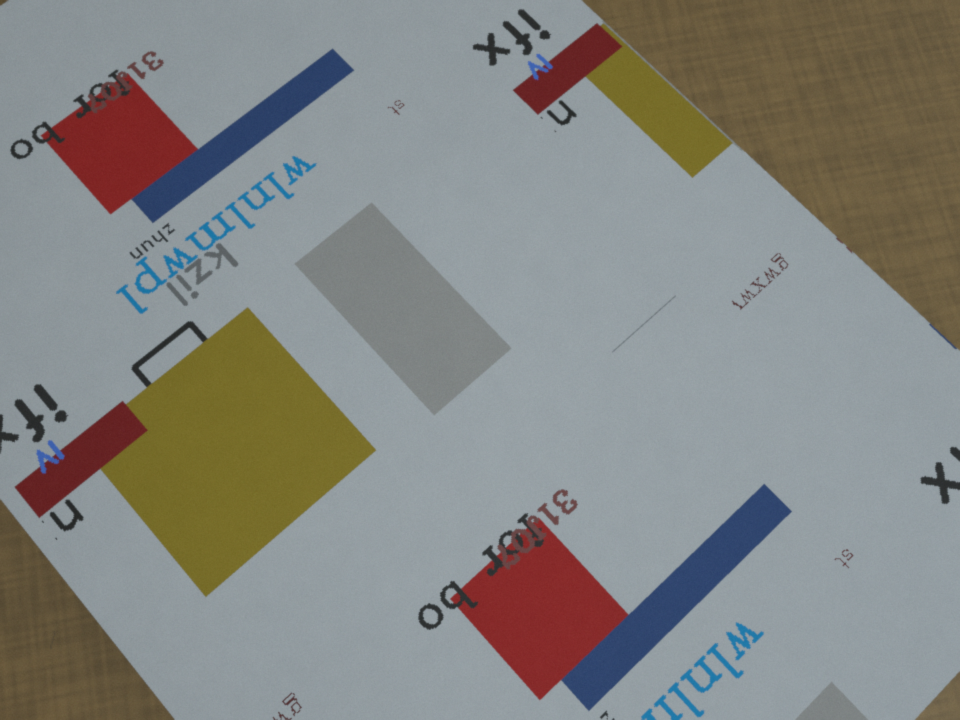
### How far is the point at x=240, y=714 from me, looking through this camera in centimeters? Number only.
21.2

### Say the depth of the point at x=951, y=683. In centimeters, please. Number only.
23.0

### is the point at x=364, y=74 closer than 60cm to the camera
Yes.

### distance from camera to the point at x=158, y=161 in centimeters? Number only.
24.7

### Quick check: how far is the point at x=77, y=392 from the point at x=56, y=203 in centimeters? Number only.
4.4

